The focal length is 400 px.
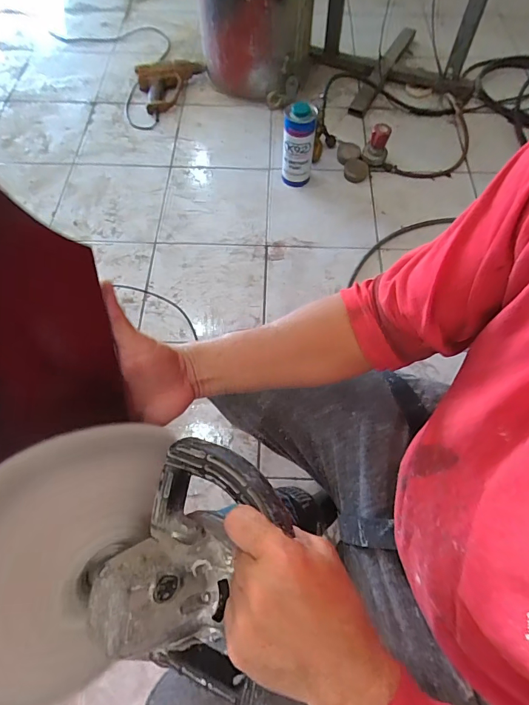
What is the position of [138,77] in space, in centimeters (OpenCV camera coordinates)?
(-41.9, -90.9, 131.1)

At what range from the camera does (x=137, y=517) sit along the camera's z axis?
0.370 metres

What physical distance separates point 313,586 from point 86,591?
0.206 m

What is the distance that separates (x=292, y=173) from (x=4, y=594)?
111.3 cm

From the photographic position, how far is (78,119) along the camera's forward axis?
1.273 meters

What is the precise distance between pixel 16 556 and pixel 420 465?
0.357 meters

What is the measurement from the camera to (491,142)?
1.254m

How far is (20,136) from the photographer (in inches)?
48.50

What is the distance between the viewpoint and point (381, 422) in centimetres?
51.8

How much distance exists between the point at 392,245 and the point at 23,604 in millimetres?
1033

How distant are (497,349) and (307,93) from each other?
1.402 m

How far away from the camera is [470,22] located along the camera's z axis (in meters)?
1.280

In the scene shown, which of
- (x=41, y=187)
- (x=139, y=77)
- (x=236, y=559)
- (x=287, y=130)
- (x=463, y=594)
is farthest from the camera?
(x=139, y=77)

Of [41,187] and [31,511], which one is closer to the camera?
[31,511]

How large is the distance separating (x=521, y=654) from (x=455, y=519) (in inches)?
3.97

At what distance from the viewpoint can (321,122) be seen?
1.215 meters

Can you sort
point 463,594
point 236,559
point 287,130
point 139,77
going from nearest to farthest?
point 236,559
point 463,594
point 287,130
point 139,77

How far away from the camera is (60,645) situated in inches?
13.00

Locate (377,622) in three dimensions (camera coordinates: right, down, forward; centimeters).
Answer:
(12.2, 29.3, 43.7)

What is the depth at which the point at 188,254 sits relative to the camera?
3.415 ft

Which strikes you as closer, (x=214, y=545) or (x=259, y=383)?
(x=214, y=545)

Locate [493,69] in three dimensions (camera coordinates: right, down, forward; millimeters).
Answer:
(830, -1028, 1431)

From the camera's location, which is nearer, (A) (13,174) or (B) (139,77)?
(A) (13,174)
